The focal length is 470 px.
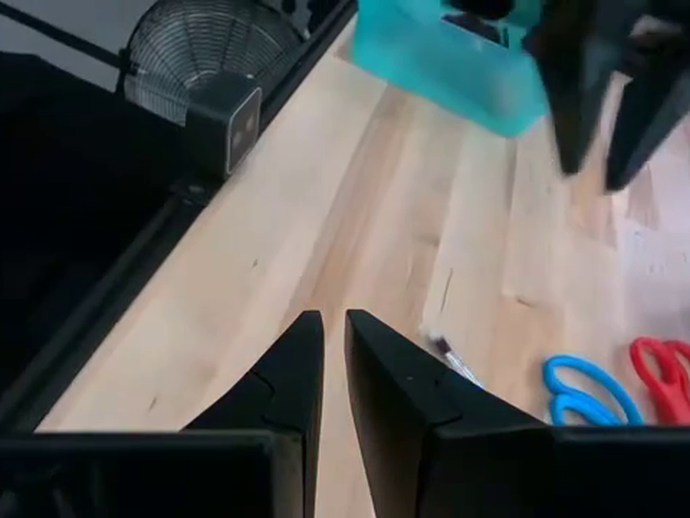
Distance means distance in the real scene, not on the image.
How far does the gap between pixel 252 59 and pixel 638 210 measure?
0.862 m

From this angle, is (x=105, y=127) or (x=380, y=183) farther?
(x=105, y=127)

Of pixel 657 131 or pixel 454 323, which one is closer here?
pixel 657 131

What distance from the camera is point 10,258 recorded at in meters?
0.418

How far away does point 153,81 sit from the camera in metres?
1.094

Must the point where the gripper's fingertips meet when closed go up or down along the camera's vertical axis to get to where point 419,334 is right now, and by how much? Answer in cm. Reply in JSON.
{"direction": "down", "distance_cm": 2.4}

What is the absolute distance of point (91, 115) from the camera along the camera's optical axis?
499 mm

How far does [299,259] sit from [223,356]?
74 mm

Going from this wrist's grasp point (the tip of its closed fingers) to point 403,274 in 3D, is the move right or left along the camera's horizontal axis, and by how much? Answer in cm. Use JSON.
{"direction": "right", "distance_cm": 3.4}

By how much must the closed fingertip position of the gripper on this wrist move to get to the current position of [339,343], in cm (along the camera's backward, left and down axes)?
(-13.8, 0.3, 2.6)

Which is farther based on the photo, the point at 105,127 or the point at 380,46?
the point at 105,127

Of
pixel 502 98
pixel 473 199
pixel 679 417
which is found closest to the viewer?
pixel 679 417

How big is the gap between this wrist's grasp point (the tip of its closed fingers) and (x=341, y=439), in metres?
0.127

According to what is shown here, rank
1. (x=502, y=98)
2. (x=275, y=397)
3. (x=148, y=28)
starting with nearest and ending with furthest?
(x=275, y=397)
(x=502, y=98)
(x=148, y=28)

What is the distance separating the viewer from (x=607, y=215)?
396mm

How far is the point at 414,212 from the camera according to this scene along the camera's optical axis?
1.071ft

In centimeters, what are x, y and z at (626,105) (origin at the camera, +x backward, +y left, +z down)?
(-23.5, -13.3, -7.3)

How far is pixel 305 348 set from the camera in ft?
0.279

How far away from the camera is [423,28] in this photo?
38.1 cm

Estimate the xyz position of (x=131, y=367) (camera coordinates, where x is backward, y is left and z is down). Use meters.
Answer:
(-0.206, 0.097, 0.049)

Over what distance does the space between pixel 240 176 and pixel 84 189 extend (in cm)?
26.5

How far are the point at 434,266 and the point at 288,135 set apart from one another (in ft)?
0.450

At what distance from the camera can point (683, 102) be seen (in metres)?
0.226

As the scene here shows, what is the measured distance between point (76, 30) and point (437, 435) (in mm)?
2007

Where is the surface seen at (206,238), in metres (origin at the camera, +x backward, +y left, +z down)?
(-0.260, 0.078, -0.012)

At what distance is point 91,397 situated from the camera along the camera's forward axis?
0.632 ft

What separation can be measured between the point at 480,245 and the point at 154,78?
103.0cm
